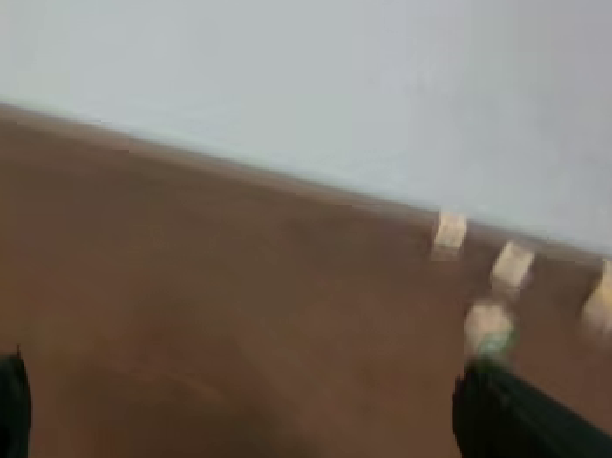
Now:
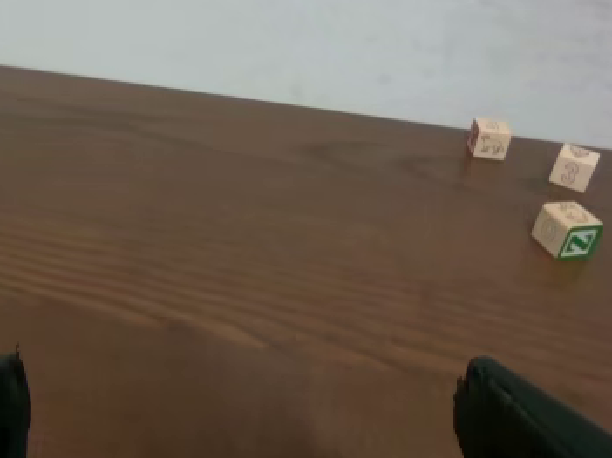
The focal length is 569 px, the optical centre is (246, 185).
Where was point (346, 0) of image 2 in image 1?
[341, 101]
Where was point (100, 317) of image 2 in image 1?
[124, 379]
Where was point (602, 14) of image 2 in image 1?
[552, 138]
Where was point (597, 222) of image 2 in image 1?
[509, 326]
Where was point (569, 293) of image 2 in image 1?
hidden
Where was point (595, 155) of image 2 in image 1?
[530, 256]
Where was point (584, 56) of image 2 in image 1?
[536, 168]
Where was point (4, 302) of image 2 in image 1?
[55, 360]
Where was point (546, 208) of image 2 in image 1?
[474, 308]
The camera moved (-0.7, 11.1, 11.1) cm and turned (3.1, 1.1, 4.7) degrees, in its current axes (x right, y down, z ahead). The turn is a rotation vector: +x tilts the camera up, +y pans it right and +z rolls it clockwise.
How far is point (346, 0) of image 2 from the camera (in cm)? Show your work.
Same point in image 1: (341, 101)
Lens distortion: small
Corrected for the turn = (341, 101) rotated by (-3.1, -1.1, -4.7) degrees = (323, 125)
Shift in y = 125 - 0 = 125 px
Pixels from centre = 125 - 185 = -60 px
Depth = (focal length * move down - pixels from centre * move ahead) / shift = (569 * 11.1 - (-60) * 11.1) / 125 = (6315.9 - (-666)) / 125 = 6981.9 / 125 = 55.9 cm
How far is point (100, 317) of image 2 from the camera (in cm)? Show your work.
Same point in image 1: (124, 379)
Lens distortion: small
Corrected for the turn = (124, 379) rotated by (-3.1, -1.1, -4.7) degrees = (128, 425)
Shift in y = 425 - 317 = 108 px
Pixels from centre = 425 - 185 = 240 px
Depth = (focal length * move down - pixels from centre * move ahead) / shift = (569 * 11.1 - 240 * 11.1) / 108 = (6315.9 - 2664) / 108 = 3651.9 / 108 = 33.8 cm
